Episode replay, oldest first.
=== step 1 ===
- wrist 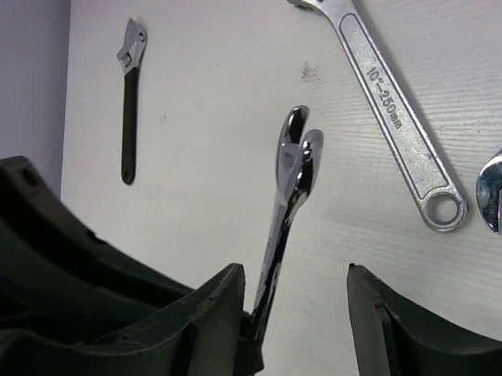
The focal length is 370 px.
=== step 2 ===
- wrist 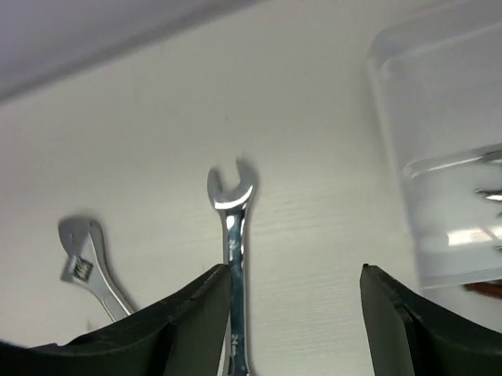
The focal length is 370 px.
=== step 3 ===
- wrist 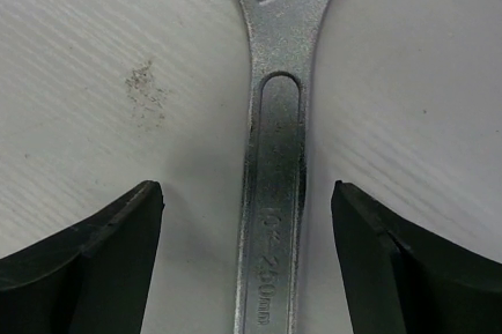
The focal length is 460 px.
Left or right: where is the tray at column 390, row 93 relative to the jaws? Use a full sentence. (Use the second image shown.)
In the photo, the tray at column 390, row 93 is found to the right of the gripper.

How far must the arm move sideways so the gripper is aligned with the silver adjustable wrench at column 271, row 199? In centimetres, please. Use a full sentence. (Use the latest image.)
Seen from the wrist camera, the silver adjustable wrench at column 271, row 199 is offset from the fingertips by 1 centimeter right.

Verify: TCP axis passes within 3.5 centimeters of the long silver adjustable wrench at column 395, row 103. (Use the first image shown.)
no

